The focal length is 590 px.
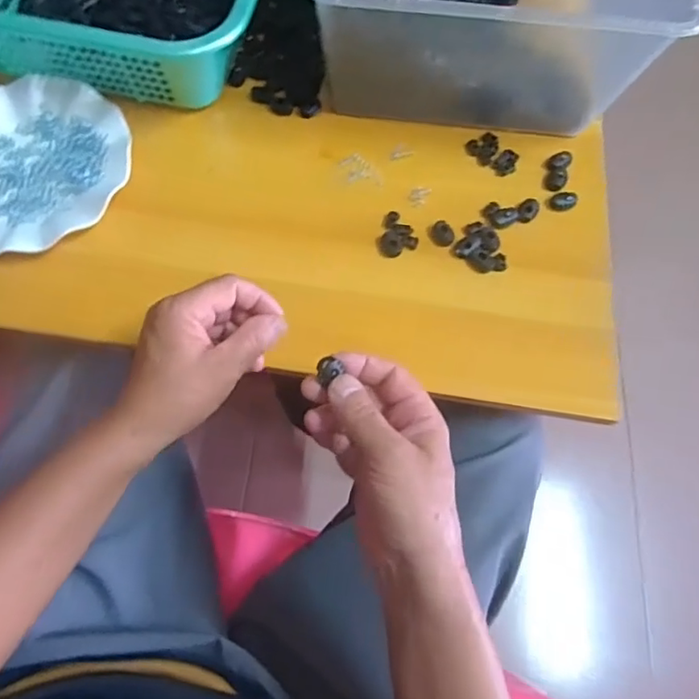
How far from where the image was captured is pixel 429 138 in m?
0.55

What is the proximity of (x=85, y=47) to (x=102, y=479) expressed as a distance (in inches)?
14.93

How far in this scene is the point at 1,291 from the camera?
0.46 meters

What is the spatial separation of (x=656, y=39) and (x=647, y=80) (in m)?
1.16

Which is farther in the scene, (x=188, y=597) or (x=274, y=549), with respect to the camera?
(x=274, y=549)

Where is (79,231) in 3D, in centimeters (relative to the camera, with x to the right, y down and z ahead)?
(-22.5, -9.9, 46.6)

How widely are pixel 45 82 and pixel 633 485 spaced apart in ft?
4.89

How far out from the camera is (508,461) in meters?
0.49

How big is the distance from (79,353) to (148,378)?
0.19 meters

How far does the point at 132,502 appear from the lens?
48.7 cm

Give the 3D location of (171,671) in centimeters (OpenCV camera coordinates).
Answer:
(-13.1, 23.2, 43.4)

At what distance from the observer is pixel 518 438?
1.628ft

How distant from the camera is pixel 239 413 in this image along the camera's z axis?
909 millimetres

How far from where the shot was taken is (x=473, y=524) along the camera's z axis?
478 mm

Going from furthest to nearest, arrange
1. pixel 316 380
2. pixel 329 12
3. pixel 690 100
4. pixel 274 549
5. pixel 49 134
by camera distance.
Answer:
pixel 690 100 → pixel 274 549 → pixel 49 134 → pixel 329 12 → pixel 316 380

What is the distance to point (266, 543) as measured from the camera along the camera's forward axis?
23.32 inches

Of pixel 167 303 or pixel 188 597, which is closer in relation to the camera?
pixel 167 303

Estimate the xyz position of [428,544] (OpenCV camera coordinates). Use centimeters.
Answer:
(4.2, 10.4, 32.9)

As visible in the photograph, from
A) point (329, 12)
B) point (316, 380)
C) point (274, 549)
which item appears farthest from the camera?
point (274, 549)

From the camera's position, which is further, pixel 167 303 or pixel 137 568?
pixel 137 568

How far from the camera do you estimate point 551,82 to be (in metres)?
0.57

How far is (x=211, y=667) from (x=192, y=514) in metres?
0.14

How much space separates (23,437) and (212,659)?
0.759 ft
